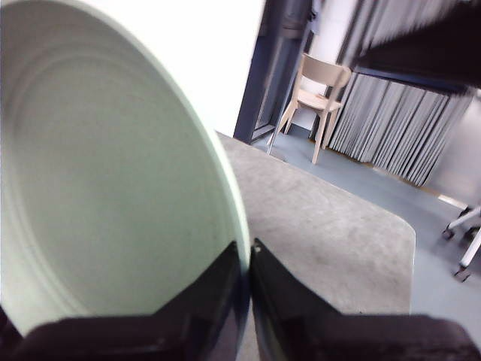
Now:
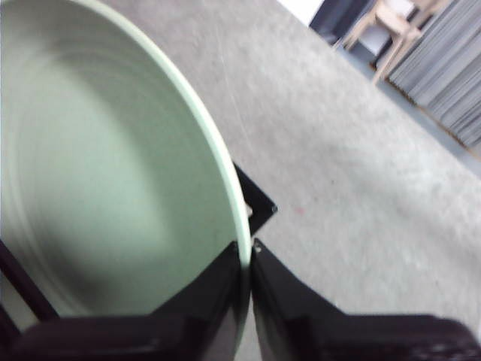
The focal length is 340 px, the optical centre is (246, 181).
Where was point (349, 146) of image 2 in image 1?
[266, 217]
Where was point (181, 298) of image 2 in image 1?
on the gripper
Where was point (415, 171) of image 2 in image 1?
[331, 222]
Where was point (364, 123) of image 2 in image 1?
[278, 195]
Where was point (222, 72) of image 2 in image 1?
hidden
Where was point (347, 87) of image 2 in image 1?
[261, 170]
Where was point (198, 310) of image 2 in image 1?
on the gripper
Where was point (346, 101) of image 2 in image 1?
[260, 181]
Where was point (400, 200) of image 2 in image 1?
[318, 250]
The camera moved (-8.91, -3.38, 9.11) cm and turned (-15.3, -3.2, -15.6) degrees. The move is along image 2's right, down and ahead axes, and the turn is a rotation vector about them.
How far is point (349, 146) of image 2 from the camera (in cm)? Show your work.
In image 1: (266, 217)
Lens distortion: small
Corrected for the turn = (266, 217) rotated by (15.3, 3.2, 15.6) degrees = (287, 133)
Parallax in x = 287 - 349 = -62 px
Pixels from centre = 287 - 246 = 41 px
Depth = (focal length * move right - pixels from centre * move ahead) / parallax = (340 * (-8.91) - 41 * 9.11) / (-62) = (-3029.4 - 373.51) / (-62) = -3402.91 / (-62) = 54.9 cm
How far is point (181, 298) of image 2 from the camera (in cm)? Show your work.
In image 1: it moves with the camera, so can't triangulate
Depth by eye ≈ 8.7 cm
